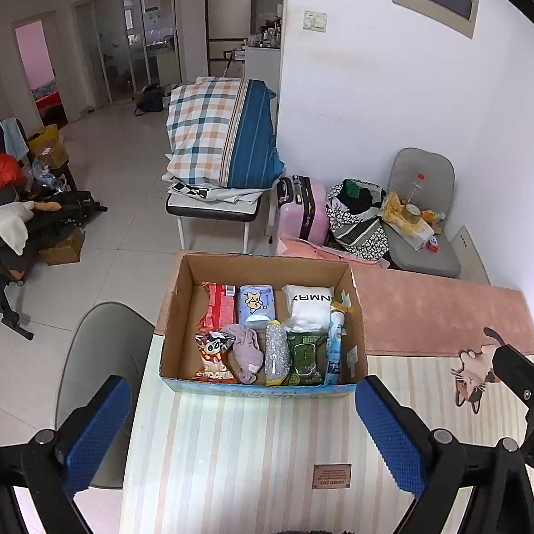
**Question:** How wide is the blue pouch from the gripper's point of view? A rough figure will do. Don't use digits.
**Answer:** Eight centimetres.

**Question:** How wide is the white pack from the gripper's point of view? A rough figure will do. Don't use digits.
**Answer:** Nine centimetres.

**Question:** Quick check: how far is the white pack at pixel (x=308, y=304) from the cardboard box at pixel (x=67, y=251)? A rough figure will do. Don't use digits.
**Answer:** One hundred sixty-seven centimetres.

